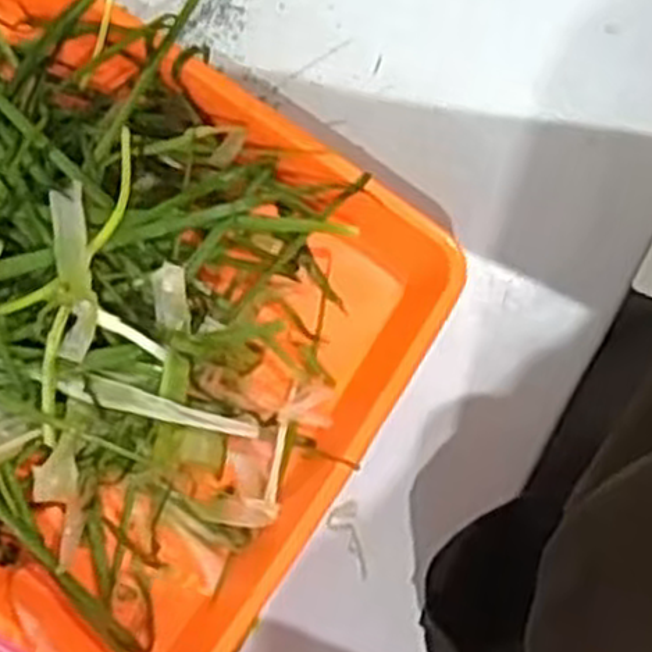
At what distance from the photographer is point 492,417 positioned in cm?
50.4

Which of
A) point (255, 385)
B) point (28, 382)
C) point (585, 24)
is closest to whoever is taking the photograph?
point (28, 382)

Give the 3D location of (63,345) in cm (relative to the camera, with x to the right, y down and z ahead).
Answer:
(-10.9, 0.8, 43.3)

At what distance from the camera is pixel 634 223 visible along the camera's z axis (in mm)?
520

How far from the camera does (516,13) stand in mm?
528

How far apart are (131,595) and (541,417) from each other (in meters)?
0.202

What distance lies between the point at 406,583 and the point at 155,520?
0.382 ft

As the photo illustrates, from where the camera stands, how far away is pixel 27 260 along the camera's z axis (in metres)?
0.425

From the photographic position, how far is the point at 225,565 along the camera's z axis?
469 millimetres

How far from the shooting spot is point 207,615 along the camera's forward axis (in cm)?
46.8

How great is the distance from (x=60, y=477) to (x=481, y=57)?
28.3 cm

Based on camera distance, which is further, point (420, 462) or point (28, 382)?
point (420, 462)

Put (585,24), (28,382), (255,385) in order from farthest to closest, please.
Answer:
(585,24), (255,385), (28,382)

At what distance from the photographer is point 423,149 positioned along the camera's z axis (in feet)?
1.680

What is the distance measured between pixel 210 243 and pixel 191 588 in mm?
150

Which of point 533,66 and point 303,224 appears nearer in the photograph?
point 303,224

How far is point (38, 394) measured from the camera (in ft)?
1.433

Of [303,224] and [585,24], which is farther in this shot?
[585,24]

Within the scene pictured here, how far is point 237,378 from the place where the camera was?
47.5 cm

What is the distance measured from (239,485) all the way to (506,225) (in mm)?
176

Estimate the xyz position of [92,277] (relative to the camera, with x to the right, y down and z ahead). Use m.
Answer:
(-0.096, -0.020, 0.431)

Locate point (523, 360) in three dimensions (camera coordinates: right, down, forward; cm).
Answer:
(9.0, 1.5, 50.7)

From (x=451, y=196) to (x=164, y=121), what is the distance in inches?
5.55
